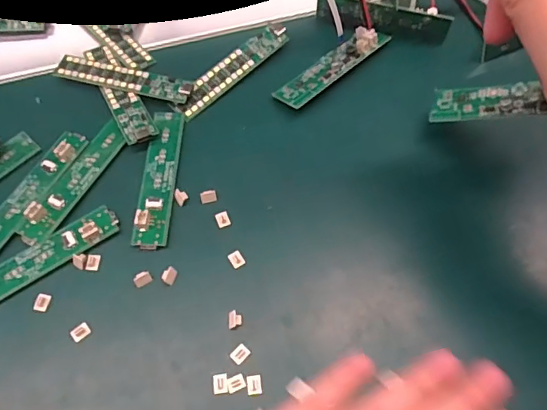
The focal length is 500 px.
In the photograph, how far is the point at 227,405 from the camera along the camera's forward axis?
0.725ft

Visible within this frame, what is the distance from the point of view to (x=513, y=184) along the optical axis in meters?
0.277

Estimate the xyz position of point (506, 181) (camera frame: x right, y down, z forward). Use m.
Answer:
(0.129, -0.013, 0.278)

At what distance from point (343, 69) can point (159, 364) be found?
19.1 centimetres

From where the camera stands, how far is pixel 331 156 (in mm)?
283

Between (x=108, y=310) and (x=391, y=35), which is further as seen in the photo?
(x=391, y=35)

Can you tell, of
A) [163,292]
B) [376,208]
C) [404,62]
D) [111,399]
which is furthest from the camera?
[404,62]

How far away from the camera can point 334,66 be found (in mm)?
299

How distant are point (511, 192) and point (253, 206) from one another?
142 millimetres

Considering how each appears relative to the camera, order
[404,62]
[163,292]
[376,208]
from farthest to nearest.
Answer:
[404,62] → [376,208] → [163,292]

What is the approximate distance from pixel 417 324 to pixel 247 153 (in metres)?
0.125

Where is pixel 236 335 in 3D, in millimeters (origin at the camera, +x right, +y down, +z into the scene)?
(-17, 61, 236)

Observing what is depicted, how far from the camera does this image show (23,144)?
278 millimetres

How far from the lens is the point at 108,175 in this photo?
0.891 feet

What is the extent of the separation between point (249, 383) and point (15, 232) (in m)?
0.139

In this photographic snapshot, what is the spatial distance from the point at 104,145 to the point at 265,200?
95mm

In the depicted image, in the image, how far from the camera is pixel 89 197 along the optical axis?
0.867ft

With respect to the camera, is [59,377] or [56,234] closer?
[59,377]

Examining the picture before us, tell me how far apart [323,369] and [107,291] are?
0.361 feet

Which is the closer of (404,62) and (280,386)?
(280,386)

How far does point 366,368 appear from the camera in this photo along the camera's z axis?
22.2 centimetres

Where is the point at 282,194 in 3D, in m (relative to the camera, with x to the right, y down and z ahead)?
(0.005, -0.005, 0.268)

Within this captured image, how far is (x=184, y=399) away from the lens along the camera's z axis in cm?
22.2
